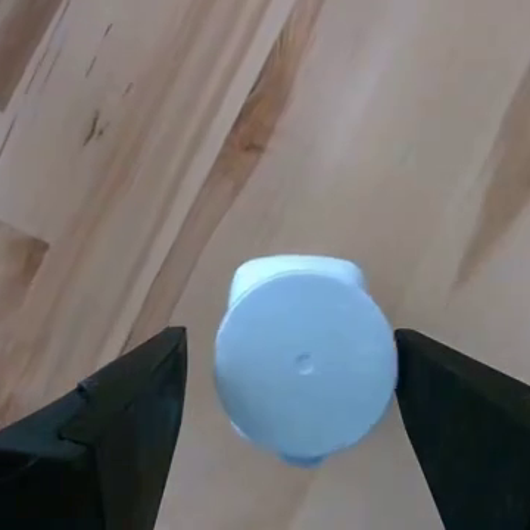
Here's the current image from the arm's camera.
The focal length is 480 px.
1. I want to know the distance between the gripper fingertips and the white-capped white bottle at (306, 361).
1.1 centimeters
